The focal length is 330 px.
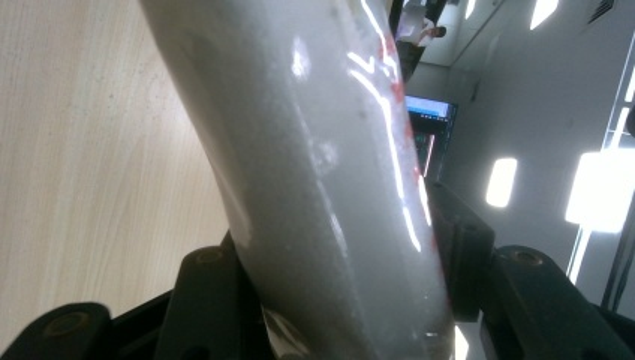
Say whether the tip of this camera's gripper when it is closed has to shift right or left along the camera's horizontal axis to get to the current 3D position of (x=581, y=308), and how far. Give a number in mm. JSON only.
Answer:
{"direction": "right", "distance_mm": 36}

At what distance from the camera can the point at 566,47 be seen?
167.5 cm

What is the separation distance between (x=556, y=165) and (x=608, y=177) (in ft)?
0.96

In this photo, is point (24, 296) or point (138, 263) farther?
point (138, 263)

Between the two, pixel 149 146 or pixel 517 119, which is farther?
pixel 517 119

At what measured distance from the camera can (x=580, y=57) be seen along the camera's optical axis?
1.59 metres

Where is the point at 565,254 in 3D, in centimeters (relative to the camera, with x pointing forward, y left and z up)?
(156.6, -120.9, -35.4)

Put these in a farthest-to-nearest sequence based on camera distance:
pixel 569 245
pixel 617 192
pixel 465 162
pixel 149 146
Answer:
pixel 465 162, pixel 569 245, pixel 617 192, pixel 149 146

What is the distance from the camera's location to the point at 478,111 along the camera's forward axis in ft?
7.92

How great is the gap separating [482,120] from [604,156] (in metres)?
0.99

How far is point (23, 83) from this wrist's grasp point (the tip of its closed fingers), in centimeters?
16.9

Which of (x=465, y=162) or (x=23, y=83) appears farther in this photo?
(x=465, y=162)

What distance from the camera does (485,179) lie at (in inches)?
89.04

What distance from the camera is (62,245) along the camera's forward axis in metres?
0.20

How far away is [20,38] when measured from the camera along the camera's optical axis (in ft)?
0.50

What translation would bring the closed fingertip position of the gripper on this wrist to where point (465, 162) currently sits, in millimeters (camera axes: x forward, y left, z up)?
(2415, -1149, 153)

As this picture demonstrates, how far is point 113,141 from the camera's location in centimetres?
22.3

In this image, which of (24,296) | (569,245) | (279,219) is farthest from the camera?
(569,245)

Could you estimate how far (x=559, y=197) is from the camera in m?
1.63

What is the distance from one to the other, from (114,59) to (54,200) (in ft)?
0.31

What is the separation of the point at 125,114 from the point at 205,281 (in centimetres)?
20.9

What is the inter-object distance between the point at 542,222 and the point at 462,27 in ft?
5.46

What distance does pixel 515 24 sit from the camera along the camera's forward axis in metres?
2.08

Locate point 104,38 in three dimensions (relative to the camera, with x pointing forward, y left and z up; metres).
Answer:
(0.195, 0.128, 0.086)

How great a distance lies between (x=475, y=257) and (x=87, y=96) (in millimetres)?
223

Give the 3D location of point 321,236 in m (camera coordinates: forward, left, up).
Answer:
(0.059, -0.001, -0.010)

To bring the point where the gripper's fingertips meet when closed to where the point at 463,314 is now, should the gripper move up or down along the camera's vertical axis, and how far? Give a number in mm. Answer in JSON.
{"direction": "down", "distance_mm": 22}
